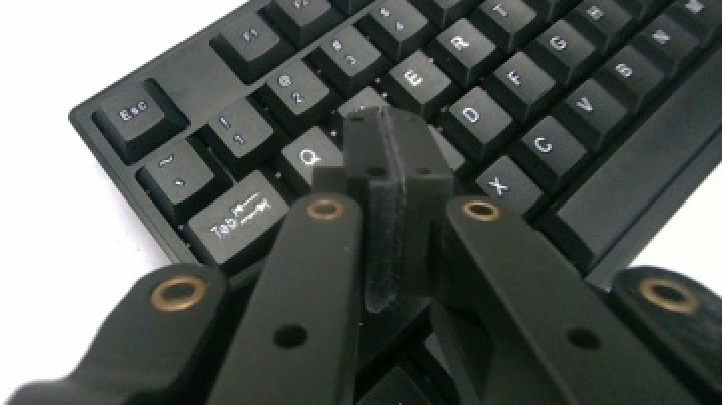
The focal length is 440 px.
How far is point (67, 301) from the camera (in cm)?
11.4
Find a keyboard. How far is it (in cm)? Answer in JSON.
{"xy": [574, 59], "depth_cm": 12.6}
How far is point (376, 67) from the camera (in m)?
0.122
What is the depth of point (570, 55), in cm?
12.6
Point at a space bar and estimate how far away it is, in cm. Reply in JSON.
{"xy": [588, 219], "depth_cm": 11.1}
